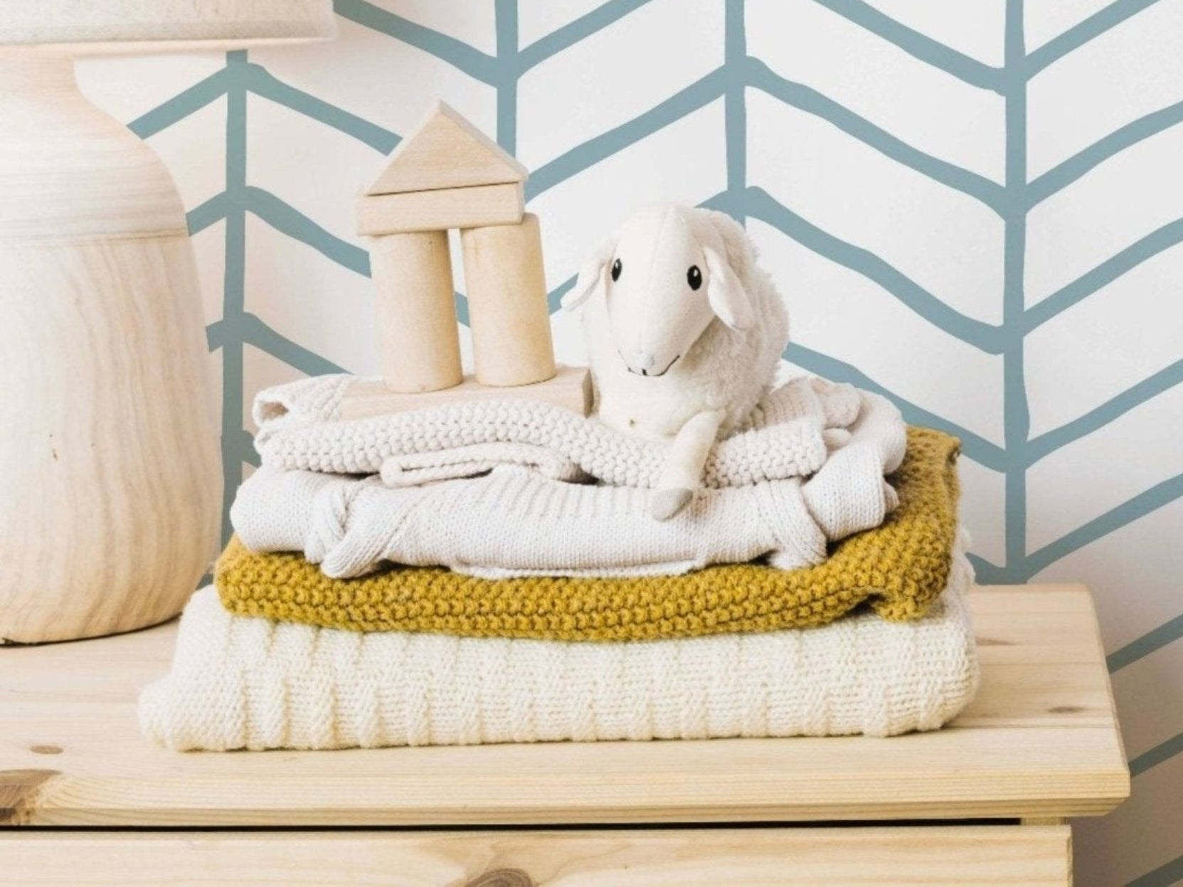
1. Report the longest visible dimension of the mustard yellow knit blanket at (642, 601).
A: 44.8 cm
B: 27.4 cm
B: 27.4 cm
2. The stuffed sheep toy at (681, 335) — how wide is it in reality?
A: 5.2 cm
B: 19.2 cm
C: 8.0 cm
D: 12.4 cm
C: 8.0 cm
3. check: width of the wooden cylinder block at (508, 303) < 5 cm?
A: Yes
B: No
A: Yes
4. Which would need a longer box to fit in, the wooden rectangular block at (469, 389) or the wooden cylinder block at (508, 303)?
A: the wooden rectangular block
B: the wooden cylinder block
A: the wooden rectangular block
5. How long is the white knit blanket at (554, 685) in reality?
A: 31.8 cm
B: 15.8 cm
A: 31.8 cm
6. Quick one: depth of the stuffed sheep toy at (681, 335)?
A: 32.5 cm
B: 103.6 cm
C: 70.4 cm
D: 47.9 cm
B: 103.6 cm
